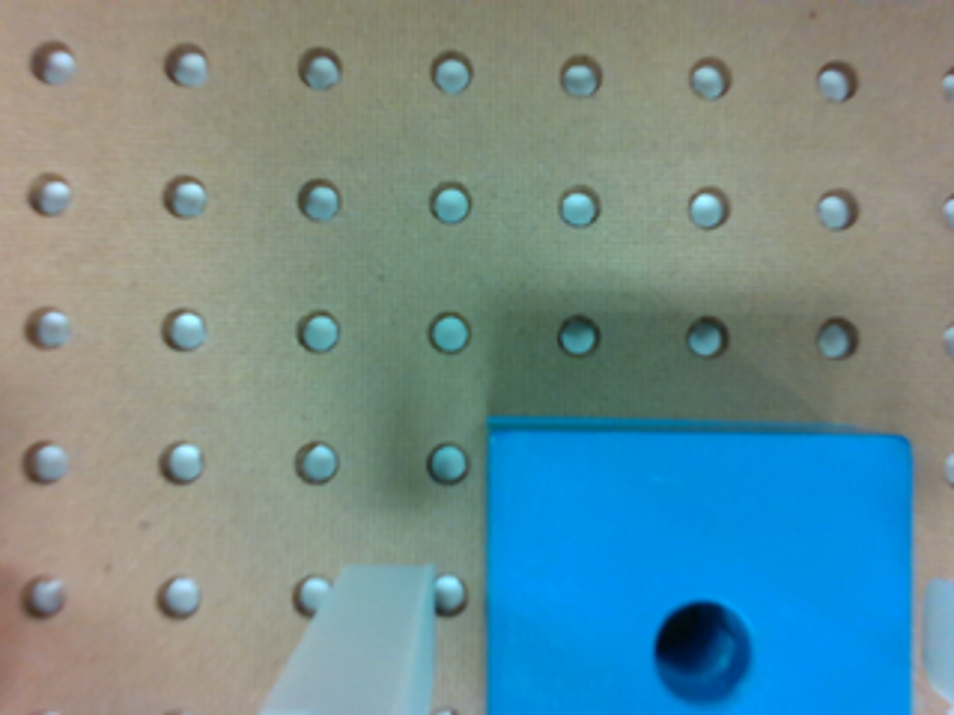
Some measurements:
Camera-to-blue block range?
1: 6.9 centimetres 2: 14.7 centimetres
2
